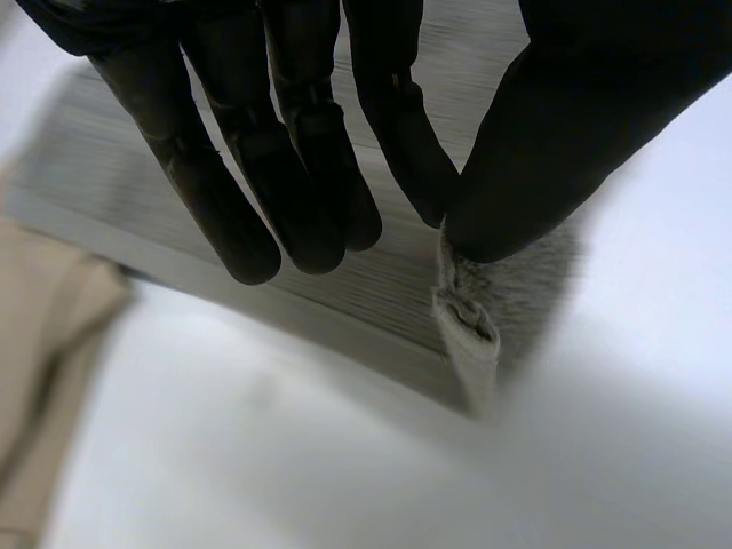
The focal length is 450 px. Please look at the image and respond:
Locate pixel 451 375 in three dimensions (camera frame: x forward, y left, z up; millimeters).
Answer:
(203, -38, -44)

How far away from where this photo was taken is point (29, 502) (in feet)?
0.798

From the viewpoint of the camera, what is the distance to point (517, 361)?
0.641 feet

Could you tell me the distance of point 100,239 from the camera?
0.924 ft

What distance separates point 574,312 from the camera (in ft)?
0.637

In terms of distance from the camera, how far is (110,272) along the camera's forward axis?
0.271 m

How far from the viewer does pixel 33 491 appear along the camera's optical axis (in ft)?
0.803

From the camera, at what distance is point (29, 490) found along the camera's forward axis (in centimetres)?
24.5

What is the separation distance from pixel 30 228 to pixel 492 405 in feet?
1.036

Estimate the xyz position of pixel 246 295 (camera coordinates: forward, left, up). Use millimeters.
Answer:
(241, 65, -9)

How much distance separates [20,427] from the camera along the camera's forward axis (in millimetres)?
251

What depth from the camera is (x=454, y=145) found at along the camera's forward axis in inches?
8.85

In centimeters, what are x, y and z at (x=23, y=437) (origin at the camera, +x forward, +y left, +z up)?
(24.9, 19.3, -8.9)
